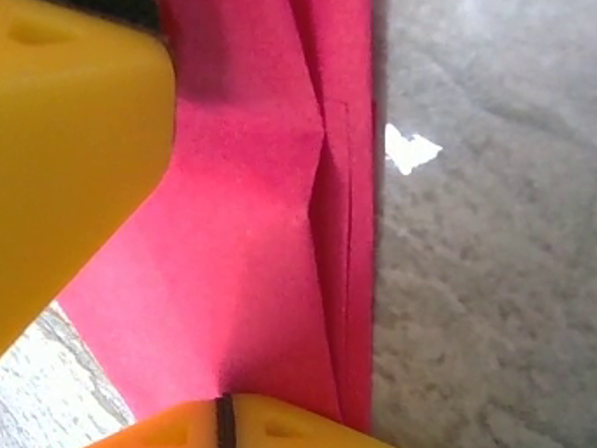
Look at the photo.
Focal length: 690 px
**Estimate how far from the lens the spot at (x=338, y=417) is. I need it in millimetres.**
84mm.

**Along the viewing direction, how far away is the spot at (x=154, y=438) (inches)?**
3.1in.

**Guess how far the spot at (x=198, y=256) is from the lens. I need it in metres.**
0.085m.

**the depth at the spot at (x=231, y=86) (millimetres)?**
71mm.

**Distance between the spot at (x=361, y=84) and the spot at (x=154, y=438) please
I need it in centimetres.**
4.6cm.

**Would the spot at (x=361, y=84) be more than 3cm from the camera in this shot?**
Yes.

